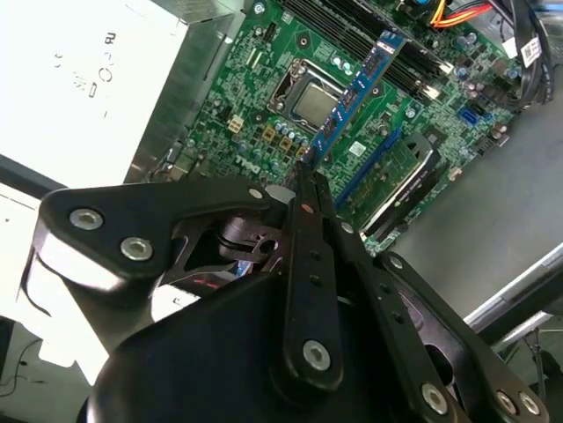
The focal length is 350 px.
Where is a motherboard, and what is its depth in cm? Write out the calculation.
Pixel: (425, 121)
Opposite edges: (223, 65), (473, 158)
Apparent span = sqrt((473 - 223)^2 + (158 - 65)^2) = 267 px
True span: about 24.8 cm
Depth = focal length * true span / apparent span = 350 * 24.8 / 267 = 32.5 cm
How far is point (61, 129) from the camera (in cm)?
18.2
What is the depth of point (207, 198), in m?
0.101
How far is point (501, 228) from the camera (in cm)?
26.4
